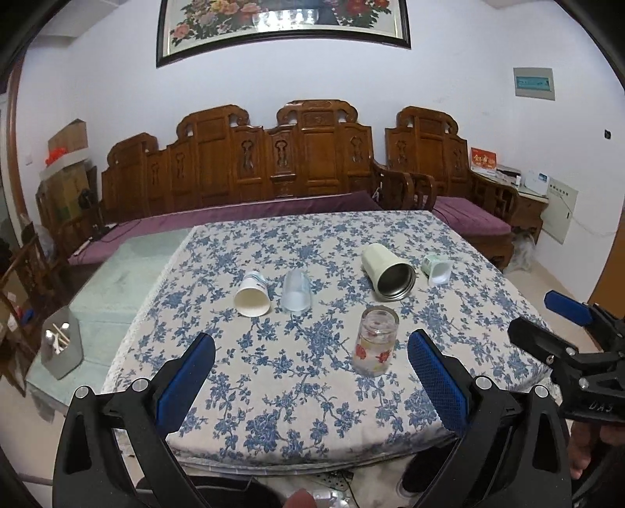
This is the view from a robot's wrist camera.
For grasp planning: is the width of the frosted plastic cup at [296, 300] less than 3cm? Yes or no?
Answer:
no
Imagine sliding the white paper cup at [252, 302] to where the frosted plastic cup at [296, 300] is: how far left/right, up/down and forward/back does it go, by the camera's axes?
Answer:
right by 8.5cm / up by 0.5cm / forward by 0.4cm
